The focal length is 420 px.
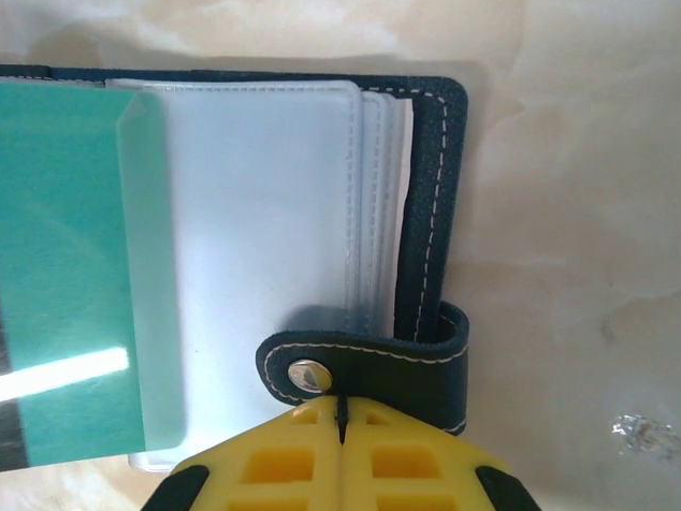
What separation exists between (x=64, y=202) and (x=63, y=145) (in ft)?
0.038

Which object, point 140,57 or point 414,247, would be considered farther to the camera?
point 140,57

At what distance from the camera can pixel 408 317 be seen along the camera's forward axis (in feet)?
0.273

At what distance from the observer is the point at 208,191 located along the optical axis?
0.088 metres

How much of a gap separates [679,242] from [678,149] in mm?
16

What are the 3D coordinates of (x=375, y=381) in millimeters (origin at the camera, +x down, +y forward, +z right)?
(24, 81, 7)

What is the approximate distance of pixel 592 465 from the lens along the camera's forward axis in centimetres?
8.3

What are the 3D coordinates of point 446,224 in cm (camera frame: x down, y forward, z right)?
(-0.6, 7.9, 2.0)

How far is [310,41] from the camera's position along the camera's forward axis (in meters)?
0.087

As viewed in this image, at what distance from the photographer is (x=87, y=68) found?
0.332 feet

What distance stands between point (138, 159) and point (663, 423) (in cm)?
11.6

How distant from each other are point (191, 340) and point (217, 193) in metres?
0.035

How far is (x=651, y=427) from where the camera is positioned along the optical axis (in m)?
0.079

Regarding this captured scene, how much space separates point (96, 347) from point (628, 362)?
11.1 centimetres

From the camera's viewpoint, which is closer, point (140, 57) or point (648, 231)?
point (648, 231)

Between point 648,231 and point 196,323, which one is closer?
point 648,231

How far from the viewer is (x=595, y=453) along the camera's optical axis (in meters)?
0.083

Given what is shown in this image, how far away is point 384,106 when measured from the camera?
0.075 meters

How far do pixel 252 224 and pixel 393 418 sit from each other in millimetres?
47

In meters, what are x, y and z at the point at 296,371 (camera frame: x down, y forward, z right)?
(0.024, 0.086, -0.009)

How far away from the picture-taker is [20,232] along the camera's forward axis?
8.5 centimetres
